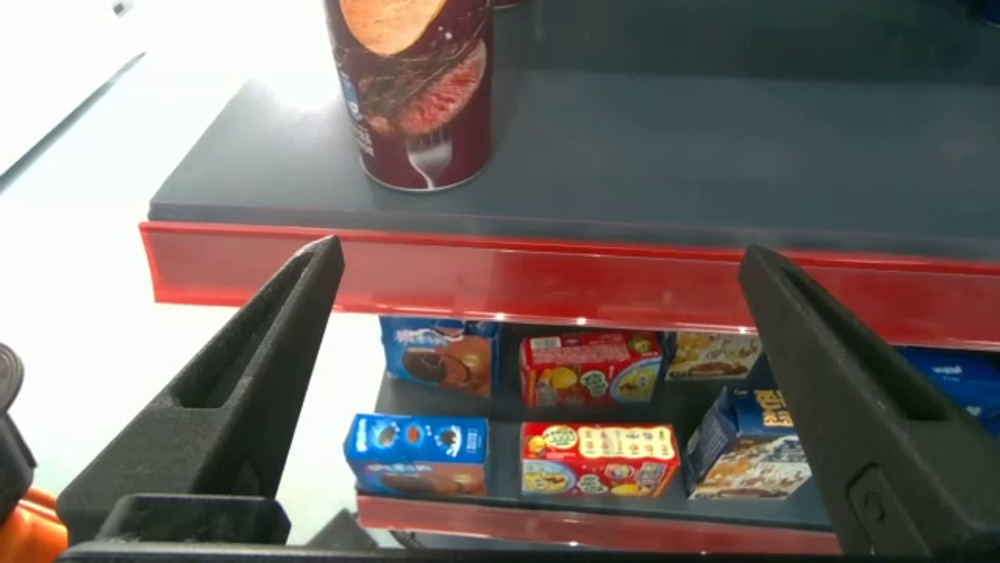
Query: A crop window starts centred on the image; to move it farther from the grey shelf board near x=713, y=122, should it slide right or left?
Result: left
Query: If the frame stays fixed, which way must the picture move to put the grey shelf board near x=713, y=122 in the centre, right or left?
Result: left
